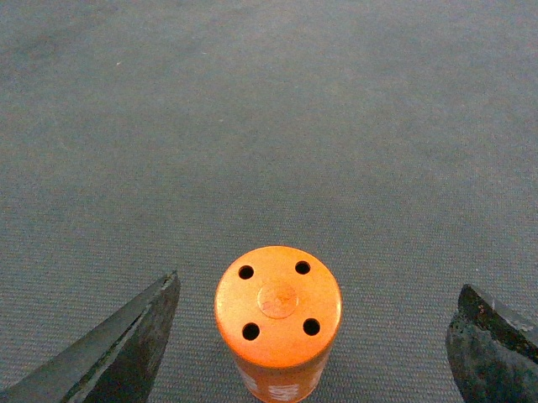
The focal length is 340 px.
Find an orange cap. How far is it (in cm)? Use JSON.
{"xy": [277, 297], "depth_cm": 11.8}
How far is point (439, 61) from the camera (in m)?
0.411
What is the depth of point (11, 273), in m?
0.219
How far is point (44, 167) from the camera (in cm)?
28.7
